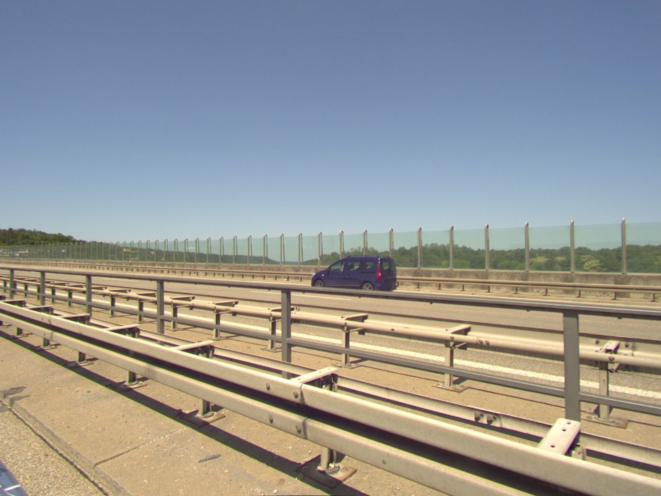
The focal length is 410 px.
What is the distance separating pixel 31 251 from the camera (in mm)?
73772

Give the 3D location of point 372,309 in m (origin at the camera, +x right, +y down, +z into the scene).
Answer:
(1.31, 1.91, 13.39)

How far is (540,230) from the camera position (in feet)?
70.9

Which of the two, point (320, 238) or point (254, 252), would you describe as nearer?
point (320, 238)

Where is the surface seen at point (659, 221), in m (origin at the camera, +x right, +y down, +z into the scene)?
(14.25, -1.11, 18.83)

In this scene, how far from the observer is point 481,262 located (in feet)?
76.8

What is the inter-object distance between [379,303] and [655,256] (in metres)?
12.8

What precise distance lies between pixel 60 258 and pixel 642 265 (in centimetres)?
7240

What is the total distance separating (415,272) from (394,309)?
168 inches

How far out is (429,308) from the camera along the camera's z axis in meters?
14.2

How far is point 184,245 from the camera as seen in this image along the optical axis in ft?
136

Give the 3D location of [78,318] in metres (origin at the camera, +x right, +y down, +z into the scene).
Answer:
(-5.52, 1.51, 8.70)

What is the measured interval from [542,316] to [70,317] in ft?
41.0

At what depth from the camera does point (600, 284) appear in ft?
62.0

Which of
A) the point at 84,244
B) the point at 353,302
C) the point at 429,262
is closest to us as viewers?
the point at 353,302

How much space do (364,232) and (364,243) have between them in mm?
676

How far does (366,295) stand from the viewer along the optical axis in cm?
1853

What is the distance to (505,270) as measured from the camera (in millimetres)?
22596

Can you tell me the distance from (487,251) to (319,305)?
1248 cm

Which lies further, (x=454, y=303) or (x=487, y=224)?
(x=487, y=224)

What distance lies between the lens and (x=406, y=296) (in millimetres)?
19311

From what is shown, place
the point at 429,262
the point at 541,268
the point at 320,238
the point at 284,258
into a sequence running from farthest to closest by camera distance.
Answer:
the point at 284,258 → the point at 320,238 → the point at 541,268 → the point at 429,262

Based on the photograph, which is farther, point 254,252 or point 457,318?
point 254,252
